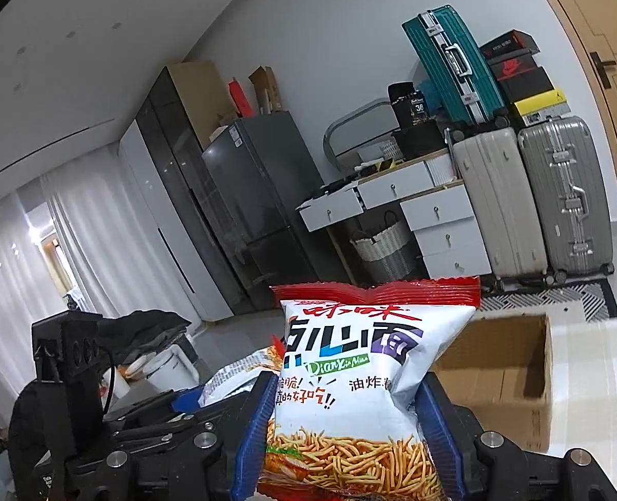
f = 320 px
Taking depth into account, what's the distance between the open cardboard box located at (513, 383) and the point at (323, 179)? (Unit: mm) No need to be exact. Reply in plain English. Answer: The vector from the open cardboard box located at (513, 383) to the point at (323, 179) has a length of 2440 mm.
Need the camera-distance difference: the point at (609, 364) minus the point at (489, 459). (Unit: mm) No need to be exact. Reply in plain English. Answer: Seen from the camera, the point at (609, 364) lies further off than the point at (489, 459) by about 248 mm.
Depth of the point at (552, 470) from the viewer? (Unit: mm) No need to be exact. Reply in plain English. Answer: The camera sees the point at (552, 470) at a depth of 48 mm.
